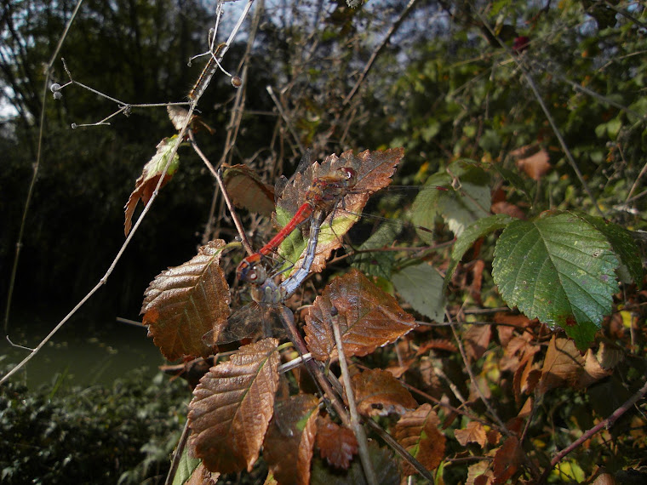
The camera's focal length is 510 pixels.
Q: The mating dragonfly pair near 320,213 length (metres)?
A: 0.072 metres.
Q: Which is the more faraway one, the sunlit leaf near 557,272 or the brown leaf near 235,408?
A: The sunlit leaf.
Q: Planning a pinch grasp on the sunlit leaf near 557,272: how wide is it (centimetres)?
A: 3.7 centimetres.
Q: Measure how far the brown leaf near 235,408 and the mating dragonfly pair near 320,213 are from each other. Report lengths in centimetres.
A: 5.5 centimetres.
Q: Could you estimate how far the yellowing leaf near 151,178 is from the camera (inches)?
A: 6.1 inches.
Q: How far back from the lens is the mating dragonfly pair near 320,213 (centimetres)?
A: 13.9 centimetres.
